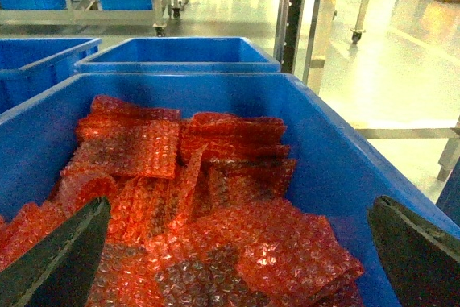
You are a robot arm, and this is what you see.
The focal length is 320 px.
### Find the left/right offset of the tall blue crate @ 4,165 relative to the tips of the gripper. Give it in metres. No need to be exact.
left by 0.21 m

### Along the gripper's forward direction, how far do the fingertips have left to the tall blue crate @ 4,165 in metres? No need to be exact.
roughly 0.18 m

